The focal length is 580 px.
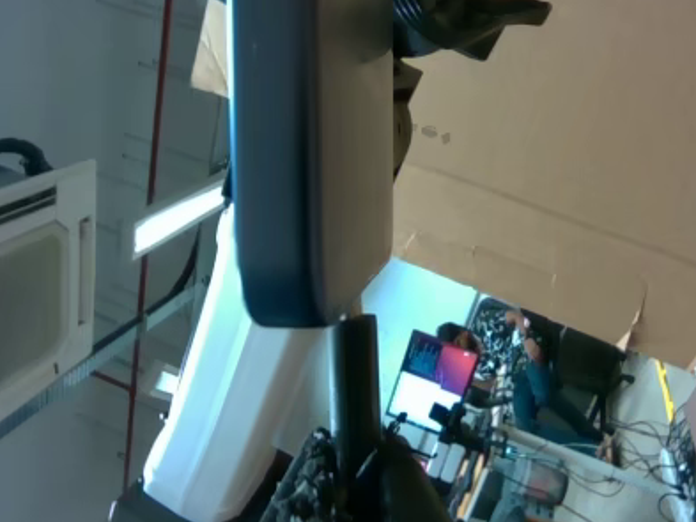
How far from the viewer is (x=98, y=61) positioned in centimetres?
352.1

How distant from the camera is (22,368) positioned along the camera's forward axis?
299.9 cm

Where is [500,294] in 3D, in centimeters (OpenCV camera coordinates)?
(25.8, 5.7, 96.2)

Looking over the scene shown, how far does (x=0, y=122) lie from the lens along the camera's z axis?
306.4 cm

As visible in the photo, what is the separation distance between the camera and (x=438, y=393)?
492.9cm

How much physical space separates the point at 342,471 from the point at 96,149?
13.306 ft

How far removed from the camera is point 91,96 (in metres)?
3.548

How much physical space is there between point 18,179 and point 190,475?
9.585 feet

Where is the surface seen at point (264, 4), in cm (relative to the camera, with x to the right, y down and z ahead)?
(-0.8, -2.4, 5.4)

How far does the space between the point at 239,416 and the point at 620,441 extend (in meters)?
5.085

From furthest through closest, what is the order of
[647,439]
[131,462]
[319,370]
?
[131,462]
[647,439]
[319,370]

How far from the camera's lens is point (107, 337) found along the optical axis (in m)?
4.298

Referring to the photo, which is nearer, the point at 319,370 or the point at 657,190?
the point at 319,370

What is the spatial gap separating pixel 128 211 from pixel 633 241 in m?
3.915

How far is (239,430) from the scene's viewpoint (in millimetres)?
303

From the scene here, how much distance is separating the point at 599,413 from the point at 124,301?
13.733 feet

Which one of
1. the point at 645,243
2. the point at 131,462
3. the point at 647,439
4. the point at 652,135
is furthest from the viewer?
the point at 131,462

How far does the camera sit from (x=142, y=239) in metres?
3.731

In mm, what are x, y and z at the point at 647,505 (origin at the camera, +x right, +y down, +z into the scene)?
(1971, 1610, 3700)

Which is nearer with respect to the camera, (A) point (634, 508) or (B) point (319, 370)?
(B) point (319, 370)

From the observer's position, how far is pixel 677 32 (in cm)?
69.3

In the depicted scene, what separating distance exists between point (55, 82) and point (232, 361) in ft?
11.684

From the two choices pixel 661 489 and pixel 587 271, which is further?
pixel 661 489
